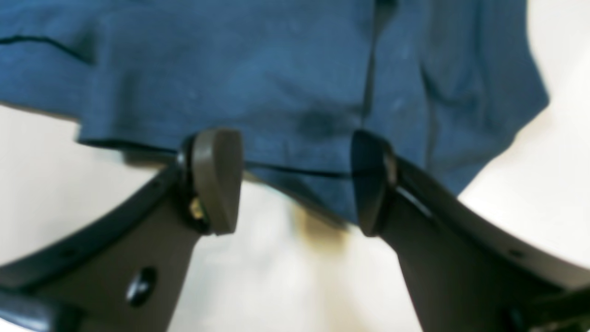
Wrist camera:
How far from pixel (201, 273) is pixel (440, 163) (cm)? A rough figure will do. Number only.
16
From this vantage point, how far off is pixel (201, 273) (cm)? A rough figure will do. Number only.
17
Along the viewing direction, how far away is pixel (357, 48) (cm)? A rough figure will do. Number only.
14
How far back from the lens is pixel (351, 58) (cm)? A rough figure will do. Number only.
14
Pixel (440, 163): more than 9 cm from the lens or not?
Yes
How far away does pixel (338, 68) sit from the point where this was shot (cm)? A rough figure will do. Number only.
14
